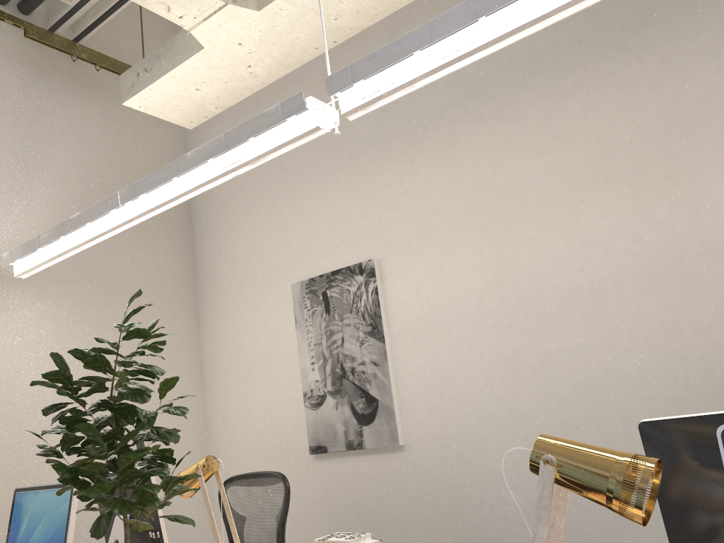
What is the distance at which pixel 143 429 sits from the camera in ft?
5.77

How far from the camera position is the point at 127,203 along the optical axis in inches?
119

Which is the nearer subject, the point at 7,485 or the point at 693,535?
the point at 693,535

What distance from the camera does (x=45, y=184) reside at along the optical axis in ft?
14.1

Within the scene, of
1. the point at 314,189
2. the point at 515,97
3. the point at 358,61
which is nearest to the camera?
the point at 358,61

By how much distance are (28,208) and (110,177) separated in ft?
2.37

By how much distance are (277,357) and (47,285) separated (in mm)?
1611

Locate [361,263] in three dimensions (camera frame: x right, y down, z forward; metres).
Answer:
(0.00, -0.12, 4.11)

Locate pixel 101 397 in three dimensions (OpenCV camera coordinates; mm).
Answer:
(-1774, 793, 4269)

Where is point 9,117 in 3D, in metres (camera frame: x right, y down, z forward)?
(-2.37, -1.10, 4.22)

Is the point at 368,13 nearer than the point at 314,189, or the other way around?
the point at 368,13

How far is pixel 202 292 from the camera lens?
5.11m

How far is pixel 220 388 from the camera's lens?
486cm

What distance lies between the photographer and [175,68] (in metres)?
3.07

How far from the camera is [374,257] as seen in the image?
162 inches

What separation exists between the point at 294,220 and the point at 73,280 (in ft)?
5.16

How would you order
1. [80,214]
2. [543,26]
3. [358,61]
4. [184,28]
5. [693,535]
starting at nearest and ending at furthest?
[693,535], [543,26], [358,61], [184,28], [80,214]

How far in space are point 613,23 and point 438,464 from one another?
2625 millimetres

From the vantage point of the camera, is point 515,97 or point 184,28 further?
point 515,97

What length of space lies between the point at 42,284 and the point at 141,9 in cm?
245

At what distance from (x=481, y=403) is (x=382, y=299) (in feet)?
3.03

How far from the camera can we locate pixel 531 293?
3.45 m

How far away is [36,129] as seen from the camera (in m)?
4.36
